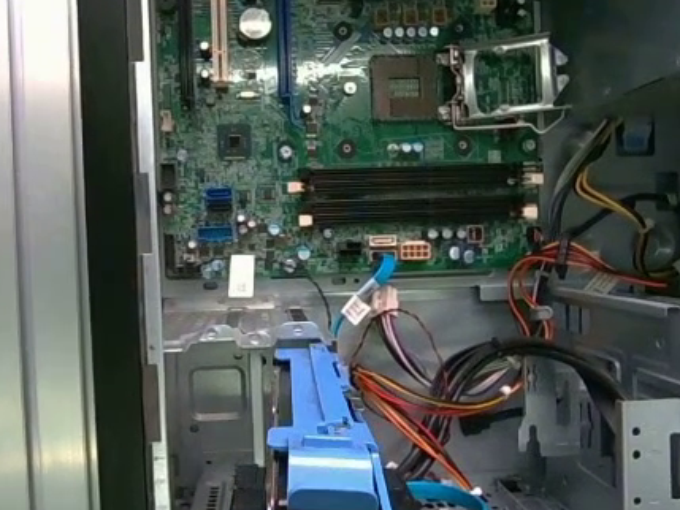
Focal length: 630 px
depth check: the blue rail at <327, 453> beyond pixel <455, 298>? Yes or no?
No.
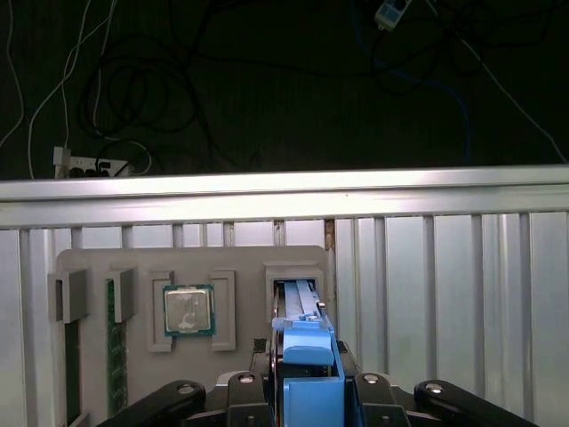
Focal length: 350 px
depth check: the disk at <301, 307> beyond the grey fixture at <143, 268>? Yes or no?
No.
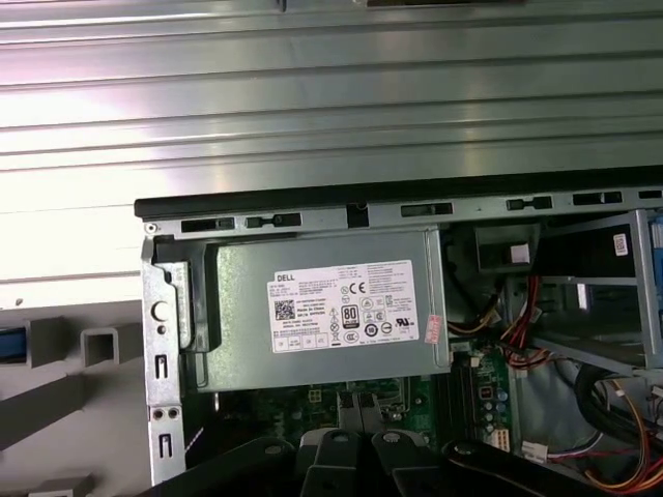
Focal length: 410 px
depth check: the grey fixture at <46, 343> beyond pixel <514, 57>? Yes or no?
No.
